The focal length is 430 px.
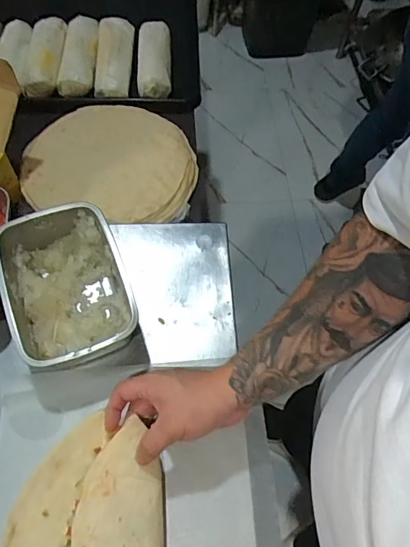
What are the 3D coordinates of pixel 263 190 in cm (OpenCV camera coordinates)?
(22.0, -30.8, 160.5)

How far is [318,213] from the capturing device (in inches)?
62.23

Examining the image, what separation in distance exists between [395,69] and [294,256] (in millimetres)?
813

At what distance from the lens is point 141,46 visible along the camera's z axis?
0.783 m

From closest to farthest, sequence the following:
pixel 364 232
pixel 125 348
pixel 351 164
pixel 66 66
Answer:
pixel 364 232, pixel 125 348, pixel 66 66, pixel 351 164

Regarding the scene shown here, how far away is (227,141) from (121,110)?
99.6 centimetres

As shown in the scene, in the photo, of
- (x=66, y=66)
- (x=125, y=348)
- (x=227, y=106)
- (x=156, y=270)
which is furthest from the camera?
(x=227, y=106)

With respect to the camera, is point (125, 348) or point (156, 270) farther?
point (156, 270)

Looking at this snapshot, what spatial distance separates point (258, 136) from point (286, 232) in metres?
0.435

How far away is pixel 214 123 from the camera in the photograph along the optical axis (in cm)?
168.0

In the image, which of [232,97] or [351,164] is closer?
[351,164]

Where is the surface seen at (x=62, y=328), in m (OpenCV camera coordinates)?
(-0.168, 0.065, 0.508)

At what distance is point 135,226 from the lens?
23.48 inches

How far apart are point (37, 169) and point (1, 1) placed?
530mm

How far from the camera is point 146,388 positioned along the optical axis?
16.66 inches

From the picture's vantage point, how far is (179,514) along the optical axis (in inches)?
17.65

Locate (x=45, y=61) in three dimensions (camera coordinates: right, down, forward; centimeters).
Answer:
(-27.3, -36.3, 73.7)

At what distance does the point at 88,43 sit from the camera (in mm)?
768

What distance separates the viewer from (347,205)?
1.604 metres

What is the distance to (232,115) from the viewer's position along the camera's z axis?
67.06 inches

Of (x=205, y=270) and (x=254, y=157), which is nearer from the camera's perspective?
(x=205, y=270)

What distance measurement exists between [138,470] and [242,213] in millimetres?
1210

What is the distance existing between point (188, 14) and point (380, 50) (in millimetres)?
1009
